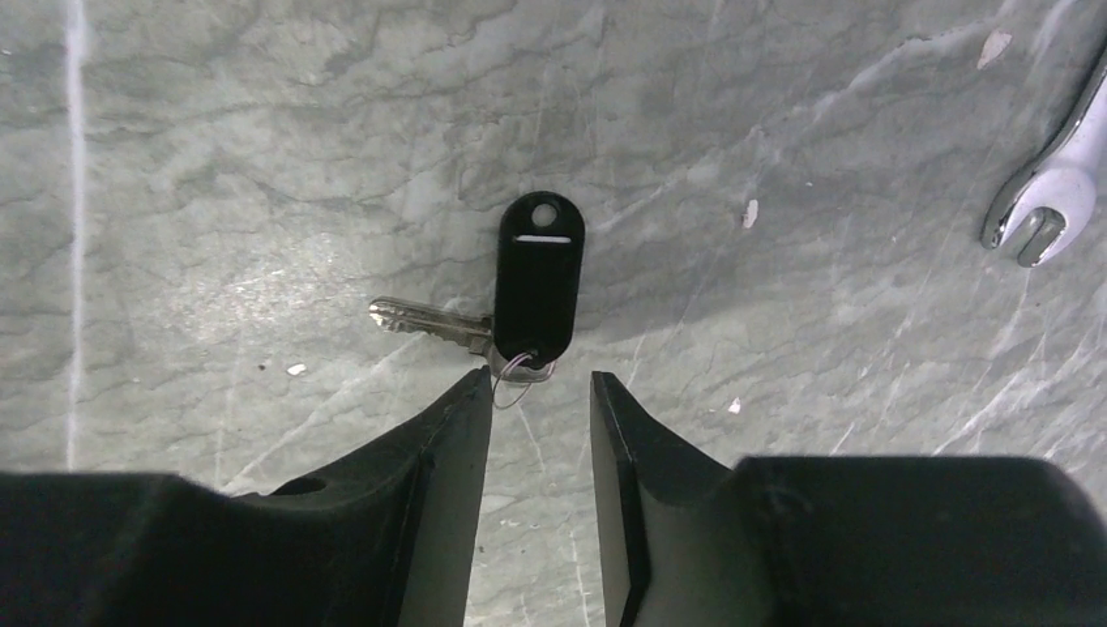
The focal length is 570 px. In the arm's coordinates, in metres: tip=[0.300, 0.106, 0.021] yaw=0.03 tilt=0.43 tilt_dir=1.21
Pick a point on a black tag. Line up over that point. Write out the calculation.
Black tag: pixel (541, 273)
Where the gripper would land: (536, 361)
Gap right in the picture ≈ 0.002 m
Gap up in the picture ≈ 0.026 m
Picture right, in the arm's axes = (cos(yaw), sin(yaw)) = (cos(0.03), sin(0.03)) = (1.000, 0.030)
Picture up, in the arm's axes = (-sin(yaw), cos(yaw)) = (-0.030, 1.000)
Move = gap right * picture right + gap up * picture up = 0.002 * (1.000, 0.030) + 0.026 * (-0.030, 1.000) = (0.001, 0.026) m
Target = tip + move = (0.300, 0.106) + (0.001, 0.026) = (0.301, 0.132) m
Distance to move = sqrt(0.001^2 + 0.026^2) = 0.026 m
Lined up before moving (within 0.02 m)? 0.026 >= 0.02, so no
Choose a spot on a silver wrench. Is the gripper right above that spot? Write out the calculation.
Silver wrench: pixel (1051, 197)
Where the gripper would land: (536, 361)
Gap right in the picture ≈ 0.155 m
Gap up in the picture ≈ 0.038 m
Picture right, in the arm's axes = (cos(yaw), sin(yaw)) = (cos(0.03), sin(0.03)) = (1.000, 0.030)
Picture up, in the arm's axes = (-sin(yaw), cos(yaw)) = (-0.030, 1.000)
Move = gap right * picture right + gap up * picture up = 0.155 * (1.000, 0.030) + 0.038 * (-0.030, 1.000) = (0.154, 0.043) m
Target = tip + move = (0.300, 0.106) + (0.154, 0.043) = (0.454, 0.149) m
Distance to move = sqrt(0.154^2 + 0.043^2) = 0.160 m
Lined up (within 0.02 m)? 0.160 >= 0.02, so no
